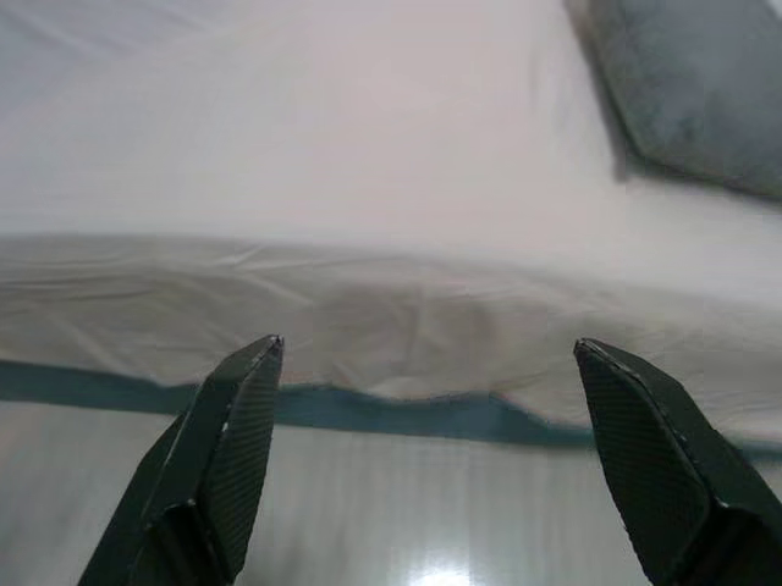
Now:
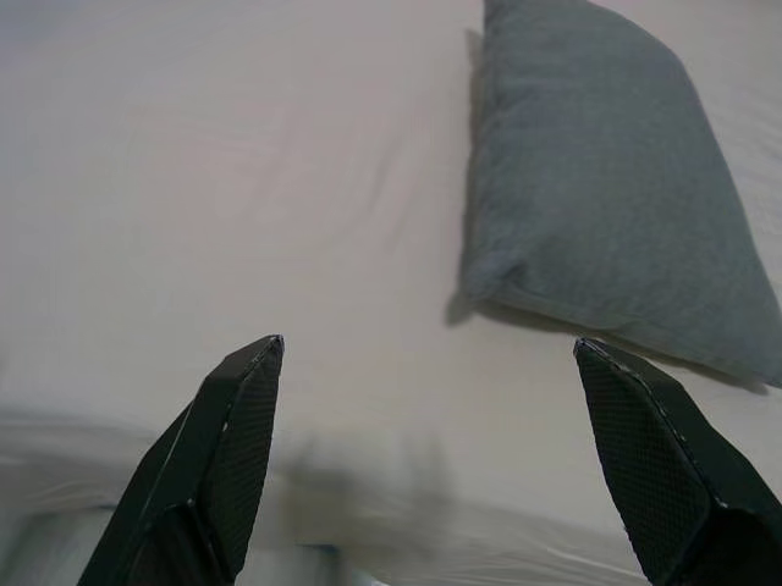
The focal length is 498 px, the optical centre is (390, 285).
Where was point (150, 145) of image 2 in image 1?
[326, 76]
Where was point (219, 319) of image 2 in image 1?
[439, 179]
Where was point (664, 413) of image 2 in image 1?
on the gripper
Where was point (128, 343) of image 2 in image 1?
[380, 198]
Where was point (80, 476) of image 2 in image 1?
[368, 291]
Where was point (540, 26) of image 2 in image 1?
out of view
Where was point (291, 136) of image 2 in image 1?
[433, 61]
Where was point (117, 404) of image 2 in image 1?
[390, 235]
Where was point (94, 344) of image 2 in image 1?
[355, 201]
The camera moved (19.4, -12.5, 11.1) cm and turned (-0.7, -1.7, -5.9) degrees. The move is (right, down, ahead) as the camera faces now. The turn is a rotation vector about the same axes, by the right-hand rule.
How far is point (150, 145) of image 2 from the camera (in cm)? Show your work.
In image 1: (326, 76)
Lens distortion: small
Without the rotation = (326, 76) rotated by (0.7, 1.7, 5.9) degrees = (363, 65)
Shift in x = 363 − 150 = 213 px
Pixels from centre = 363 − 390 = -27 px
Depth = (focal length × move right − pixels from centre × move ahead) ÷ shift = (498 × 19.4 − (-27) × 11.1) ÷ 213 = (9661.2 − (-299.7)) ÷ 213 = 9960.9 ÷ 213 = 46.8 cm
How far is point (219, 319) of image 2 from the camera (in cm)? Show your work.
In image 1: (439, 179)
Lens distortion: small
Without the rotation = (439, 179) rotated by (0.7, 1.7, 5.9) degrees = (465, 179)
Shift in x = 465 − 219 = 246 px
Pixels from centre = 465 − 390 = 75 px
Depth = (focal length × move right − pixels from centre × move ahead) ÷ shift = (498 × 19.4 − 75 × 11.1) ÷ 246 = (9661.2 − 832.5) ÷ 246 = 8828.7 ÷ 246 = 35.9 cm
